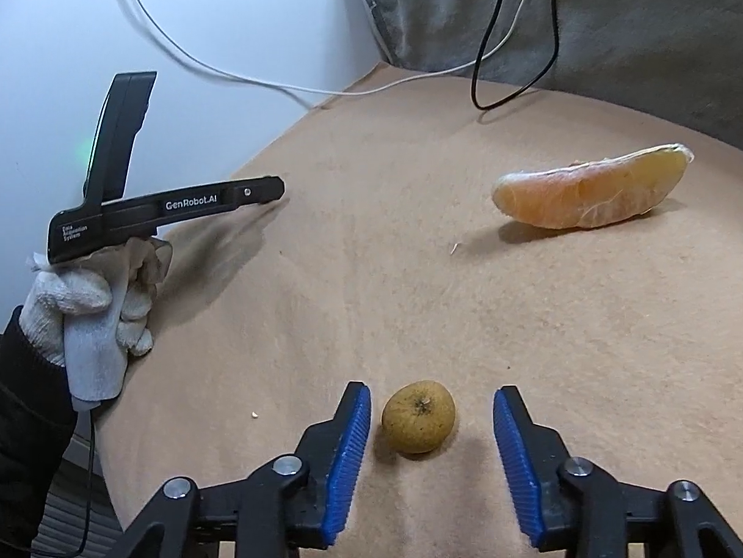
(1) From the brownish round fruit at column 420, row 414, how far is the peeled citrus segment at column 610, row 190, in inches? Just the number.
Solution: 5.6
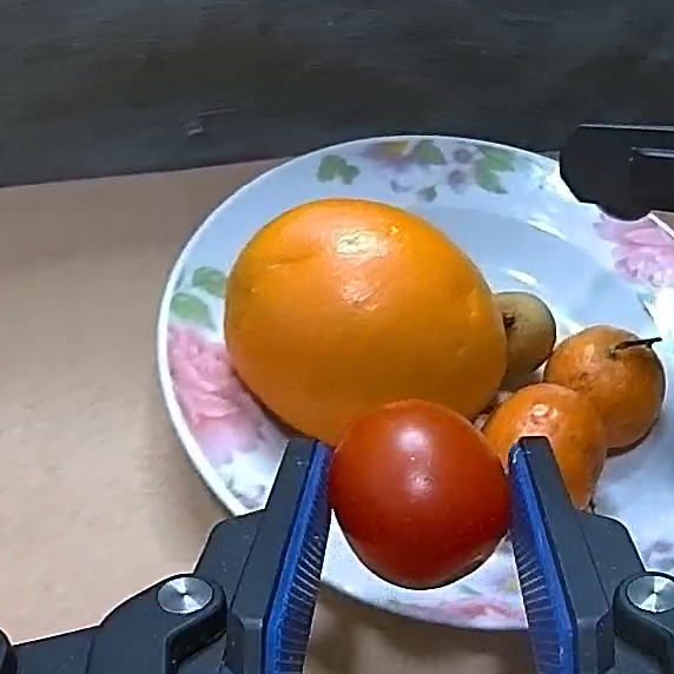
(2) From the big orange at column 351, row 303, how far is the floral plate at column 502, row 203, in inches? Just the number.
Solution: 4.5
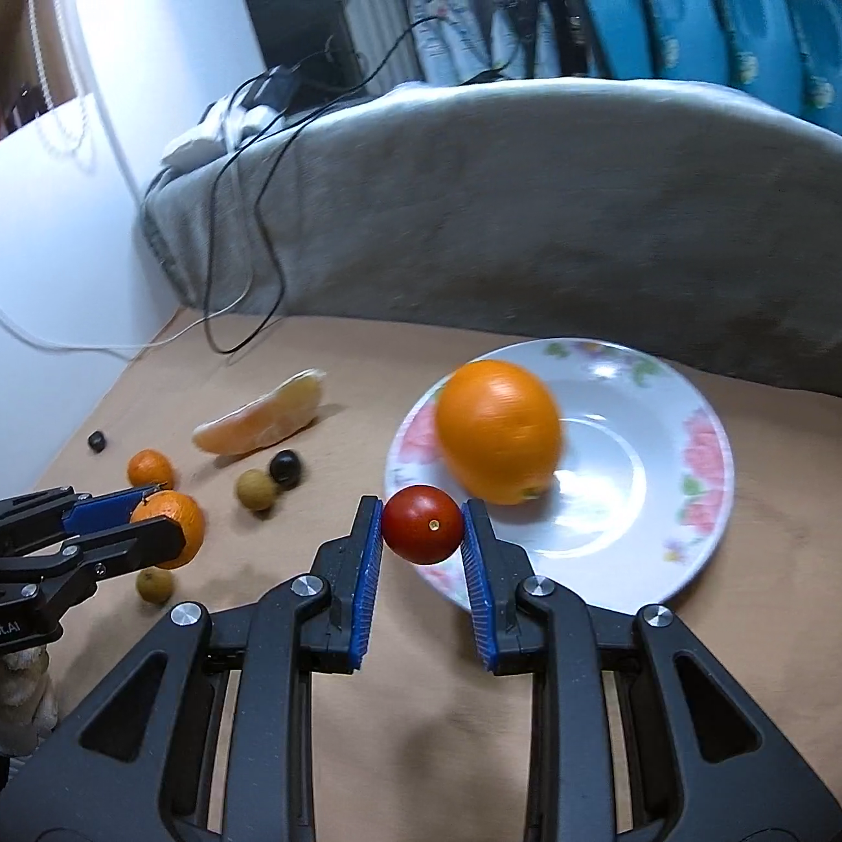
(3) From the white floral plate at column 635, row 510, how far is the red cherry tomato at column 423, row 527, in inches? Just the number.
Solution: 5.1
